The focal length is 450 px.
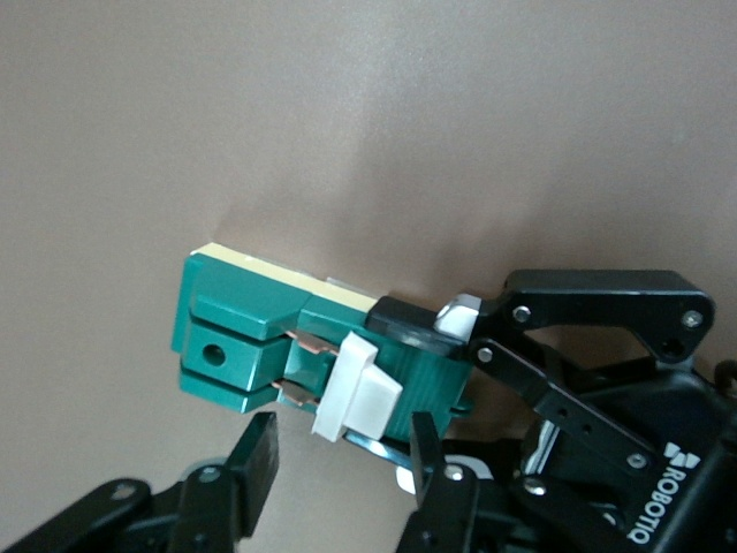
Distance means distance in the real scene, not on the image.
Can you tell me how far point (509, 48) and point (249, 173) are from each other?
10.9 cm

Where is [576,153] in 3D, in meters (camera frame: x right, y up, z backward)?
(0.075, 0.045, -0.162)

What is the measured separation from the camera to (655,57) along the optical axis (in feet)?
0.491

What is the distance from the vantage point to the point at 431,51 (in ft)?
0.525

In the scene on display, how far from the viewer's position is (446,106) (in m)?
0.164

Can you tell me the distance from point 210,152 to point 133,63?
4.6 cm

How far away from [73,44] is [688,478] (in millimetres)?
275

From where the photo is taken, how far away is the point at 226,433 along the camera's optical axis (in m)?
0.222

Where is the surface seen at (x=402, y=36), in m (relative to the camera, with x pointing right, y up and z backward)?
(0.011, 0.087, -0.160)

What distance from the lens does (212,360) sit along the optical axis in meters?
0.159

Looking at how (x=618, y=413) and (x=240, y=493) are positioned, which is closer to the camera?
(x=240, y=493)

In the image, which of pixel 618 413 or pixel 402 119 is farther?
pixel 402 119

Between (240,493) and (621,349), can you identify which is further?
(621,349)

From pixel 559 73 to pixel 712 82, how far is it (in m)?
0.050

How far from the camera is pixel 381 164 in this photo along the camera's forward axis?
17.4cm

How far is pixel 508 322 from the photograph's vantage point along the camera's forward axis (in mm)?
142

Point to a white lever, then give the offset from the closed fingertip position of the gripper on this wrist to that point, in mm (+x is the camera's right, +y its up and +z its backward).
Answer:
[357, 385], offset (6, 22, 7)

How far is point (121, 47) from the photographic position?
177 mm
